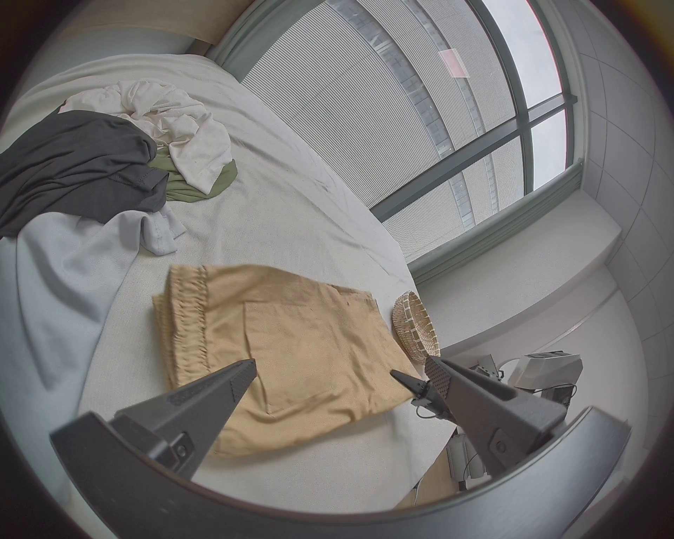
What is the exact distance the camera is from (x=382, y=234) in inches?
47.02

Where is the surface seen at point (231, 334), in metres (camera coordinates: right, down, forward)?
(-0.115, 0.071, 0.175)

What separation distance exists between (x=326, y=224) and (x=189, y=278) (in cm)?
41.8

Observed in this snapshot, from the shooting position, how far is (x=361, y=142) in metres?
1.049

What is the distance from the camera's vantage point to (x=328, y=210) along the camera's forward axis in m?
0.595

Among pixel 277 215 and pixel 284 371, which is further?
pixel 277 215

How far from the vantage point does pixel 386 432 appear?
0.933 feet

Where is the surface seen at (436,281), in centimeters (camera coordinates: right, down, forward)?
(111.9, 13.8, 188.8)

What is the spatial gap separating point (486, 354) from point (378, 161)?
235.5cm

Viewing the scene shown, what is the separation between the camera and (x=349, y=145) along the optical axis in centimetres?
105.3

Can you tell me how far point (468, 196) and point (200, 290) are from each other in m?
1.855

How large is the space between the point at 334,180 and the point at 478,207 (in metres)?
1.430

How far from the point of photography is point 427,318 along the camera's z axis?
69.6cm

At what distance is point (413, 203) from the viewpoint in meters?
1.353

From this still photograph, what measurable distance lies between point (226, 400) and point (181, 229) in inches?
8.74

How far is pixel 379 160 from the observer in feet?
3.813

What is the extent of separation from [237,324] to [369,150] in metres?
1.316

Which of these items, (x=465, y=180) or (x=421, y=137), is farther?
(x=465, y=180)

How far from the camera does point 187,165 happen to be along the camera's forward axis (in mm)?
197

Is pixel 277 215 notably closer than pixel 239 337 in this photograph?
No

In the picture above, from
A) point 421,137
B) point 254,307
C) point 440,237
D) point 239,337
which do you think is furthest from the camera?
point 440,237

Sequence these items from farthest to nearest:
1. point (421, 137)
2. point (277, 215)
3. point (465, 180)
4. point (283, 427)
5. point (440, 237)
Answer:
1. point (440, 237)
2. point (465, 180)
3. point (421, 137)
4. point (277, 215)
5. point (283, 427)

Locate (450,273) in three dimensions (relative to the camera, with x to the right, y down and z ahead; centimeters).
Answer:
(126.7, 3.8, 181.5)
